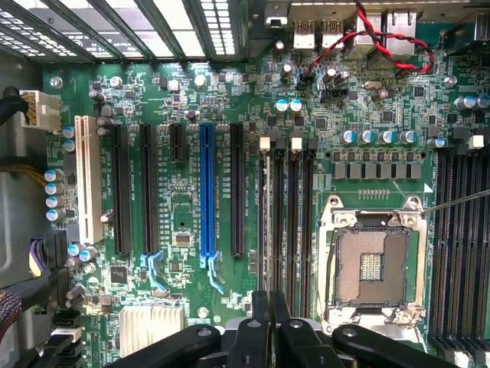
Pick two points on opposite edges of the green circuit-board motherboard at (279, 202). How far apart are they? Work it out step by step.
Physical size ~ 26.7 cm
Edge pixels: (63, 215), (435, 194)
Size in the image = sqrt((435 - 63)**2 + (215 - 194)**2) = 373 px
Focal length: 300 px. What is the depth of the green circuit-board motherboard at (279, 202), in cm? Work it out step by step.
Distance from the camera = focal length * physical size / size in the image = 300 * 26.7 / 373 = 21.5 cm
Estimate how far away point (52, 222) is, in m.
0.217
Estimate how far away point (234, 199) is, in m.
0.209
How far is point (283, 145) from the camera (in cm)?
19.2
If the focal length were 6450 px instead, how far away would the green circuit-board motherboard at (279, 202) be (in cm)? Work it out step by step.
Distance from the camera = focal length * physical size / size in the image = 6450 * 26.7 / 373 = 461.7 cm
